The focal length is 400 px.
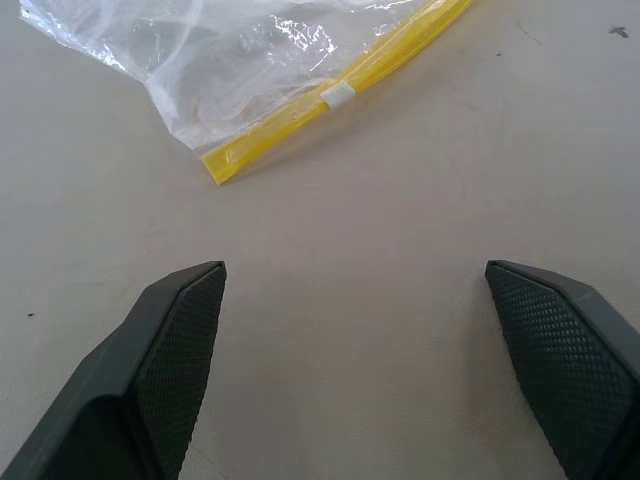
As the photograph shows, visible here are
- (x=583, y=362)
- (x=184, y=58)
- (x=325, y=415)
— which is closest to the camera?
(x=583, y=362)

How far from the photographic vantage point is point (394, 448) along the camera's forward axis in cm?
8.8

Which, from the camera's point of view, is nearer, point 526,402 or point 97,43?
point 526,402

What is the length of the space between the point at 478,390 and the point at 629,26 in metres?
0.133

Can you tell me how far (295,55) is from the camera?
0.131 meters

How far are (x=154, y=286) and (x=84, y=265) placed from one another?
5.5 centimetres

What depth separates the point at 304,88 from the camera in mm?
128

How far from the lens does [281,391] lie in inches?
3.69

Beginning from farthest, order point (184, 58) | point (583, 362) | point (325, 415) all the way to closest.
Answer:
point (184, 58) → point (325, 415) → point (583, 362)

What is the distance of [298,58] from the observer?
131mm

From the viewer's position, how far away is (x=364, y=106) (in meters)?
0.127

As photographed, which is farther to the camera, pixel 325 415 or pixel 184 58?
pixel 184 58

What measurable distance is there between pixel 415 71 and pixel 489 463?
115 mm

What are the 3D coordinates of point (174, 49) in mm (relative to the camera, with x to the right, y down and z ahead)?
(-51, -67, 135)

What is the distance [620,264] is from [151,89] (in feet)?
0.497

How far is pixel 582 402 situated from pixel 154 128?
5.40 inches

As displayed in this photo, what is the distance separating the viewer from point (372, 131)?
12.5cm

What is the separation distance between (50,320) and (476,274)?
0.118 metres

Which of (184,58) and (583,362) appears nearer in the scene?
(583,362)

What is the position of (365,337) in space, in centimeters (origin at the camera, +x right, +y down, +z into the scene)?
(1.1, 2.4, 9.9)

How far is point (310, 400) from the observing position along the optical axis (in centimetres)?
9.3

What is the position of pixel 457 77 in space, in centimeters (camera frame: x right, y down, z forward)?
(4.5, -5.4, 12.8)

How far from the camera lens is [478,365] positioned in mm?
94
